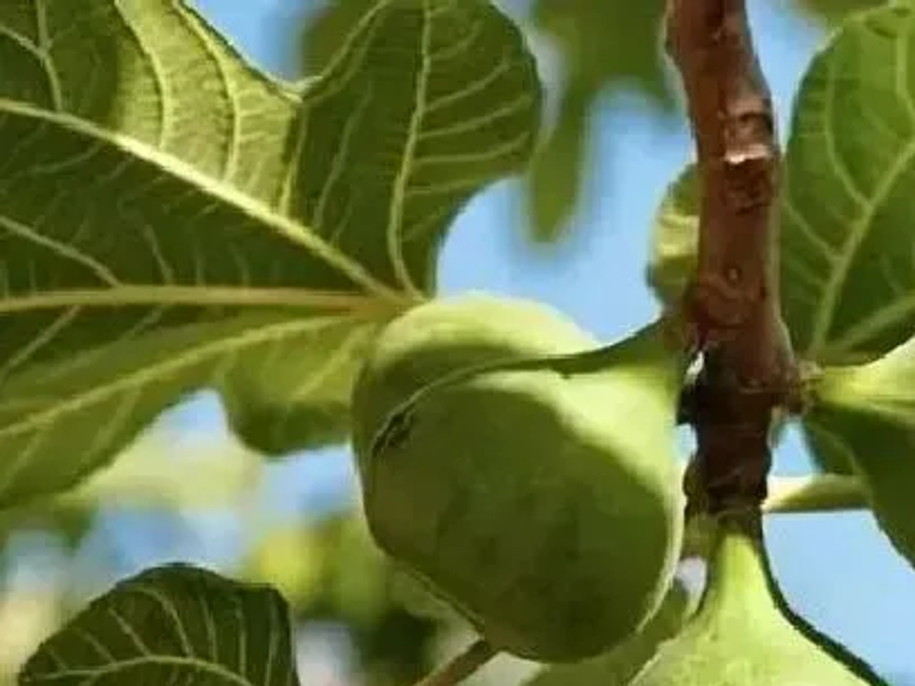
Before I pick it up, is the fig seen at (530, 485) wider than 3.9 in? No
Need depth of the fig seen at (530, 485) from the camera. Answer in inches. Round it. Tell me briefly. 22 in from the camera.
